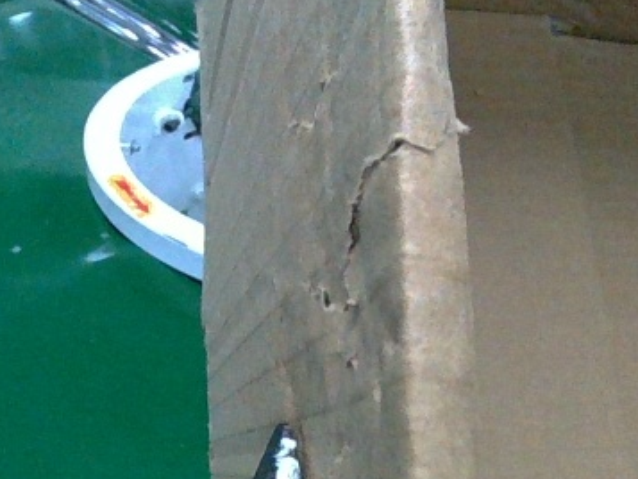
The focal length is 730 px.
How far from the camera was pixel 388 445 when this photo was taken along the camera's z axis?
0.211ft

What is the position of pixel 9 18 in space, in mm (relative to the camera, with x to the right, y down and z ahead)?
(-503, -361, 1155)

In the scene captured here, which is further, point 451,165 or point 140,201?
point 140,201

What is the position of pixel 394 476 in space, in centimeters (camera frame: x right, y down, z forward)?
(0.7, 2.1, 6.3)

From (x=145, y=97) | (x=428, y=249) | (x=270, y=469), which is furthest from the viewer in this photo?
(x=145, y=97)

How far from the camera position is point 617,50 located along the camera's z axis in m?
0.357

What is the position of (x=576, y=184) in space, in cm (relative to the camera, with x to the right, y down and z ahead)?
(10.9, -2.3, 32.0)

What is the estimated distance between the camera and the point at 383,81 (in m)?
0.069

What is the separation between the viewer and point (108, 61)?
106.3 cm

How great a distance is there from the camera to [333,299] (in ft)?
0.262

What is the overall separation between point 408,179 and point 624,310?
0.876 ft

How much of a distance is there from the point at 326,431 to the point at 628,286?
0.851 feet

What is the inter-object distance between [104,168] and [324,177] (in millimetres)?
696

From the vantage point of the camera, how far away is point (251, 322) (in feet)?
0.527

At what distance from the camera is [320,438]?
82mm

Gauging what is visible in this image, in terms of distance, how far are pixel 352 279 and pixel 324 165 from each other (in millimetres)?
16

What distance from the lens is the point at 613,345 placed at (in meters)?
0.294

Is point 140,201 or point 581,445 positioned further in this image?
point 140,201

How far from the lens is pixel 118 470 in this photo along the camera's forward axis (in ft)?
1.613

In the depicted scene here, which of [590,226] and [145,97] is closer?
[590,226]

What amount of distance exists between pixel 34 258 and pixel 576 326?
53.4 centimetres

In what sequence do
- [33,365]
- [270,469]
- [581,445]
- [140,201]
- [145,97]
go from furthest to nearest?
[145,97] > [140,201] > [33,365] > [581,445] > [270,469]
